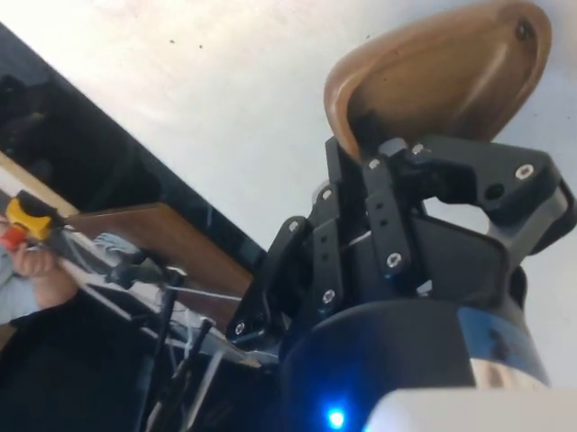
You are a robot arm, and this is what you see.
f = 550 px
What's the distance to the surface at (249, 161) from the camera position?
48.2 cm.
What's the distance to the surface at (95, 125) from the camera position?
124.4 cm.
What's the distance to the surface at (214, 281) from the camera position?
94.5 cm.
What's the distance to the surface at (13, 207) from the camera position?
105.1 cm.
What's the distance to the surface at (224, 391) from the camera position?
145.6 cm.
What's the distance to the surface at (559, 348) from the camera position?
52.0 cm.
